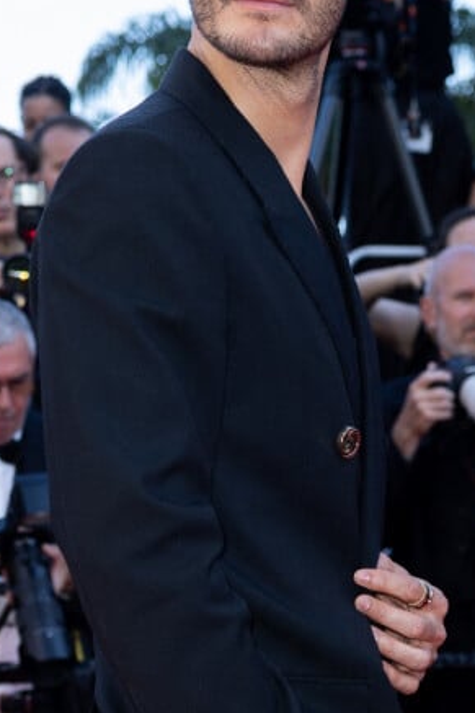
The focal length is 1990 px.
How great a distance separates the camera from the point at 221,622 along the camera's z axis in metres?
1.71

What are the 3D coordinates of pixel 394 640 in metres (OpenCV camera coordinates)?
(0.16, 0.28, 1.97)

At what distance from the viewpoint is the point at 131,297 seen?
5.76 ft

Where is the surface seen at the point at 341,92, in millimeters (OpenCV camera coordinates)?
(295, -747, 5606)

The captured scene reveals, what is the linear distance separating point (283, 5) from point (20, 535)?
8.07 feet

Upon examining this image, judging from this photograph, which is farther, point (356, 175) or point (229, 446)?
point (356, 175)

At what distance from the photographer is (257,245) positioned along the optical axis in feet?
6.16

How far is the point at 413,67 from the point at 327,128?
0.63 meters

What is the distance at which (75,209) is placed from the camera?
181 centimetres

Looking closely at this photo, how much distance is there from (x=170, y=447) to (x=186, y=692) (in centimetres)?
21

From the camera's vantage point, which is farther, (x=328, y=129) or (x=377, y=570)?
(x=328, y=129)

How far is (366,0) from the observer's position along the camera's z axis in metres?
5.53

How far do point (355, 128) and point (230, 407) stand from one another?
13.3ft

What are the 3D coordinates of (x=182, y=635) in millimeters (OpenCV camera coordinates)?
(-47, 237, 1696)

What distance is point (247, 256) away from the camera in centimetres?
185

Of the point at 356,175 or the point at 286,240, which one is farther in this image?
the point at 356,175

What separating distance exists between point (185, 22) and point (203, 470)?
2281 cm

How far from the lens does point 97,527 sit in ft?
5.65

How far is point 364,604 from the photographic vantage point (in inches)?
76.2

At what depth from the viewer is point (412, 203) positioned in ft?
19.3

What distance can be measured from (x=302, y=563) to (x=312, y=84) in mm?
498
